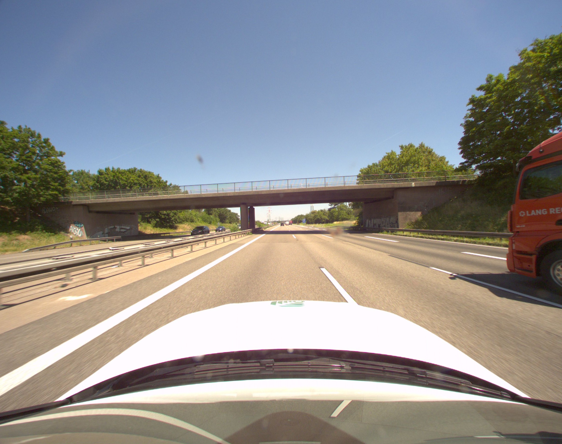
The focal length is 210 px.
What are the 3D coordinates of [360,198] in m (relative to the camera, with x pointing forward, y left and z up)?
(31.18, -11.18, 3.26)

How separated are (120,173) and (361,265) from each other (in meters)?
56.9

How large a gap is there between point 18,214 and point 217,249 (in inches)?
1480

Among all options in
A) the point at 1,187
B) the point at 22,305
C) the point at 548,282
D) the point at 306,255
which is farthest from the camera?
the point at 1,187

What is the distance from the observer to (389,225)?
3001 cm

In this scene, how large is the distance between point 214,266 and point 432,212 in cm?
2851

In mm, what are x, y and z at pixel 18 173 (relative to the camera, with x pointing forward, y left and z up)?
(29005, 36756, 6484)

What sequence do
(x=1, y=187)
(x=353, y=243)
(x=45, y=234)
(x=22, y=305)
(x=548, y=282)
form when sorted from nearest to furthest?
(x=22, y=305)
(x=548, y=282)
(x=353, y=243)
(x=1, y=187)
(x=45, y=234)

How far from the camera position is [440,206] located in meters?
26.9

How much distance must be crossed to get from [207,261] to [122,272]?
2.70 metres

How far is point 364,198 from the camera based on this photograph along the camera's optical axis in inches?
1222

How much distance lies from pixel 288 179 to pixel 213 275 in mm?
23647

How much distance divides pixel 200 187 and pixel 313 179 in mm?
15927

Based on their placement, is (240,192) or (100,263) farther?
(240,192)

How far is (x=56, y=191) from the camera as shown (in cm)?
2854

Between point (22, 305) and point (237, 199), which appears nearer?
point (22, 305)

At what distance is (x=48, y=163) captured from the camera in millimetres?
28208

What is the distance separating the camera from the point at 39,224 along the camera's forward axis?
28409 mm

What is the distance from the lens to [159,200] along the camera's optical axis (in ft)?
102

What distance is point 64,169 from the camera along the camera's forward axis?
103ft

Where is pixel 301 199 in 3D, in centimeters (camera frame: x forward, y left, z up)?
(3029, -233, 301)

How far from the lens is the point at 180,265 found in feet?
25.5

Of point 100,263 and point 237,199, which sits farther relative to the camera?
point 237,199
